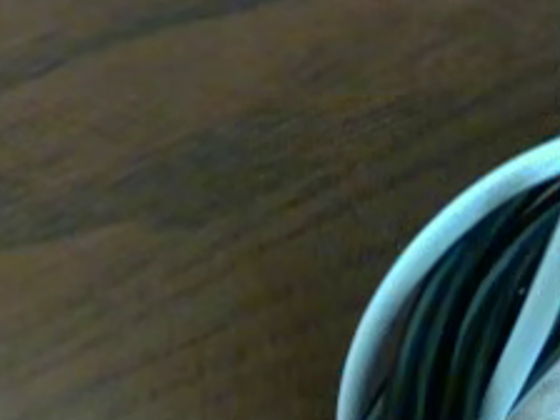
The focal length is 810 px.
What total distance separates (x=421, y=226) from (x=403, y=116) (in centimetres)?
1.3

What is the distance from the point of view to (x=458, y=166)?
94 millimetres

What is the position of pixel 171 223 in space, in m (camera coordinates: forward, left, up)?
(0.100, 0.012, -0.002)

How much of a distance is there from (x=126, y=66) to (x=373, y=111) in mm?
29

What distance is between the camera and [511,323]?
93 mm

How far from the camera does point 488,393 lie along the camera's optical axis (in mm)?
93

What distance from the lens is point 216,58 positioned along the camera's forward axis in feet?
0.318

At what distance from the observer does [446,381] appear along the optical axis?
0.306 ft

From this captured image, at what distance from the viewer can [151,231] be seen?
0.330ft

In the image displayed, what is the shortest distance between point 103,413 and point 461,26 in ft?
0.210

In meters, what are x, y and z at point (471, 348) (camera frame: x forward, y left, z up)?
(0.093, -0.023, -0.016)

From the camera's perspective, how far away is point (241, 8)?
0.096 meters

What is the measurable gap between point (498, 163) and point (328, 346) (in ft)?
0.099

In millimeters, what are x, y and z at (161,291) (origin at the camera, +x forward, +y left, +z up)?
(101, 14, -10)

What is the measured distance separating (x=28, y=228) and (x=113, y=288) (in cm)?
1.2

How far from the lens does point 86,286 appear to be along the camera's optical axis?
102mm

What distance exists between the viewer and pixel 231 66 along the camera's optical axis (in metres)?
0.097
